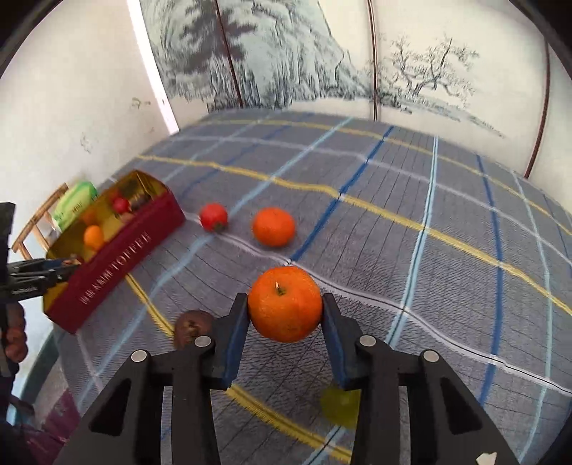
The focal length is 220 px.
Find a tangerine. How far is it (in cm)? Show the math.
Pixel: (285, 308)
Endpoints: (247, 304), (321, 304)
Apparent size = 321 - 247 = 74 px
Real size ≈ 3.7 cm
Depth = focal length * real size / apparent size = 220 * 3.7 / 74 = 11.0 cm
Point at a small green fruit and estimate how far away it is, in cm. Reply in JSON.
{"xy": [339, 407], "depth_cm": 9.4}
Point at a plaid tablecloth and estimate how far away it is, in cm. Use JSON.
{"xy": [411, 200], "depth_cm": 23.3}
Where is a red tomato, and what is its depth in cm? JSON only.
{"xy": [213, 216], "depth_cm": 22.4}
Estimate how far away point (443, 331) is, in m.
0.13
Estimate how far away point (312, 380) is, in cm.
12.7
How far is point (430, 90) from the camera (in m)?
0.36
